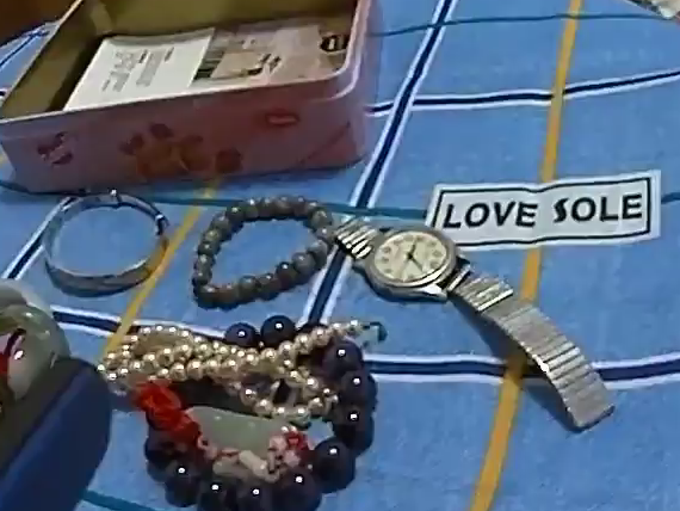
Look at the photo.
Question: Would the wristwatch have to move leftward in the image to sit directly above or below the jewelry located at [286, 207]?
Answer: yes

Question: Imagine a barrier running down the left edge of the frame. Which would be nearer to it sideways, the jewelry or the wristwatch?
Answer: the jewelry

